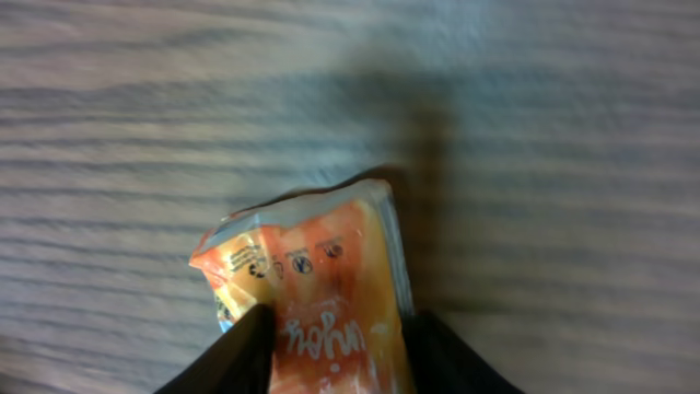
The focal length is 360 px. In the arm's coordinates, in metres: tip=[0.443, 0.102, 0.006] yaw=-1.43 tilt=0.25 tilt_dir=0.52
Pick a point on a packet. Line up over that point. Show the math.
Packet: at (302, 255)
Going straight down, the gripper lands at: (346, 325)
Offset right in the image ≈ -0.010 m
Offset up in the image ≈ 0.021 m
Image right, in the arm's axes = (cos(yaw), sin(yaw)) = (cos(-1.43), sin(-1.43)) = (0.140, -0.990)
Image up, in the arm's axes = (-sin(yaw), cos(yaw)) = (0.990, 0.140)
Move = offset right × image right + offset up × image up = -0.010 × (0.140, -0.990) + 0.021 × (0.990, 0.140) = (0.019, 0.013) m
Target = tip + move = (0.443, 0.102) + (0.019, 0.013) = (0.462, 0.115) m
Distance to move = √(0.019² + 0.013²) = 0.023 m
Lined up already (within 0.02 m)? 0.023 ≥ 0.02, so no
